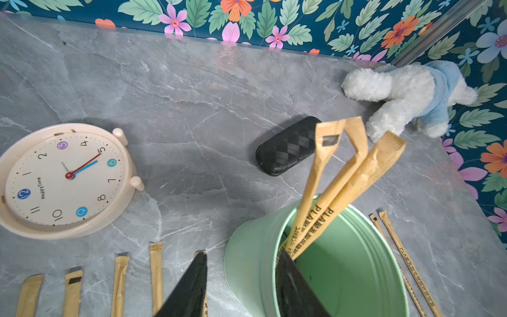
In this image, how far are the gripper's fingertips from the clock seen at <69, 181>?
22.7 cm
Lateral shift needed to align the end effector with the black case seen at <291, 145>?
right 7.7 cm
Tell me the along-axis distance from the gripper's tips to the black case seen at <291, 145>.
21.2 cm
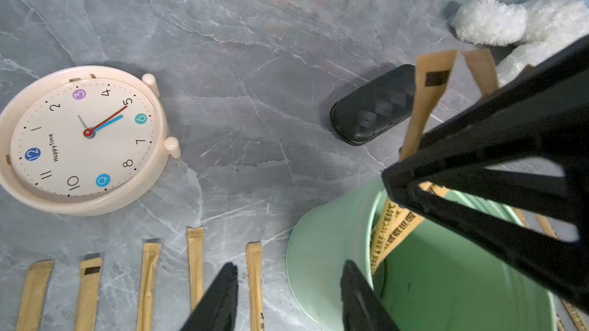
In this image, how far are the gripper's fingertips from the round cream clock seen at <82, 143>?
22.2 cm
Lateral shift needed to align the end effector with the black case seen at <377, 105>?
right 10.0 cm
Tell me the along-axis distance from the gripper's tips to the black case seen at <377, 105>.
21.9 cm
